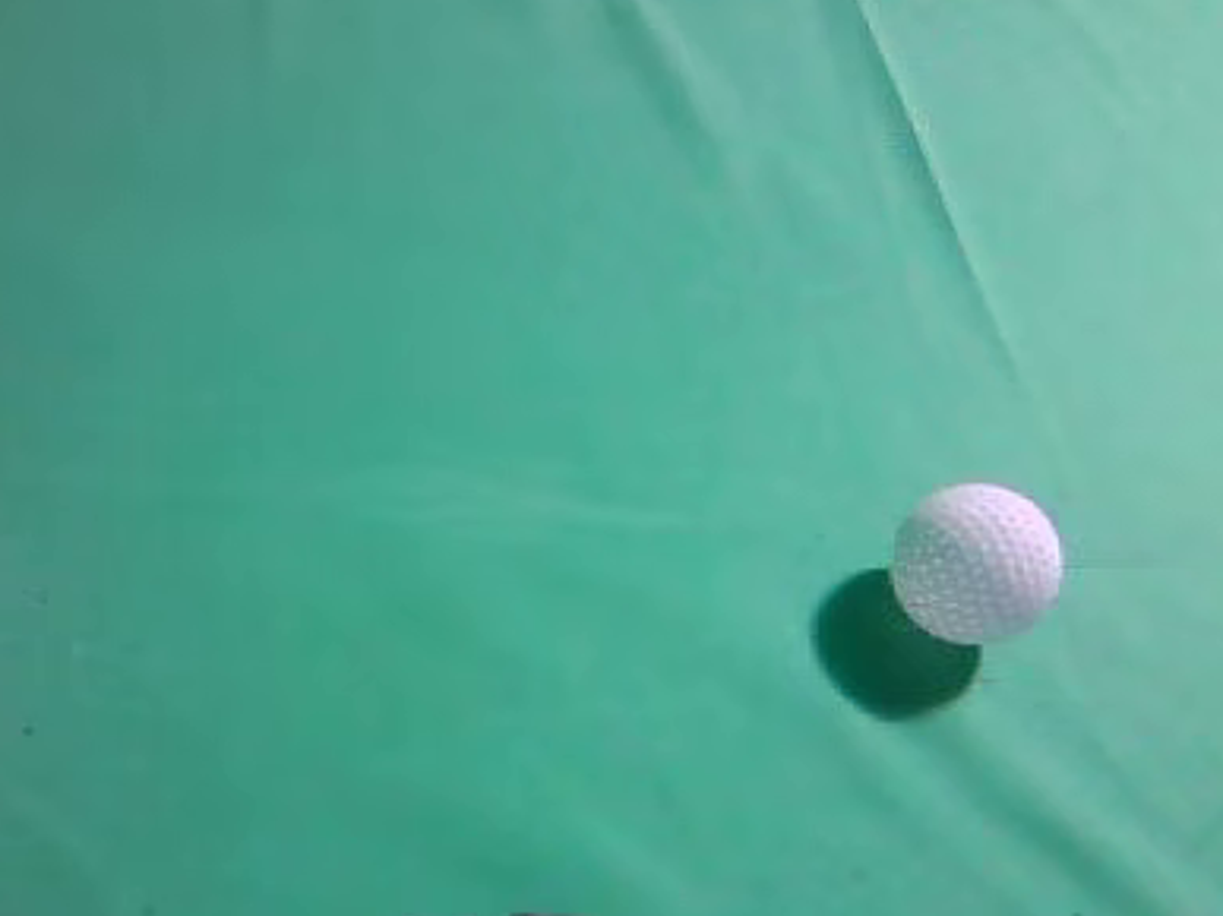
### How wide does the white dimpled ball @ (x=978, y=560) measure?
The white dimpled ball @ (x=978, y=560): about 3.9 centimetres.

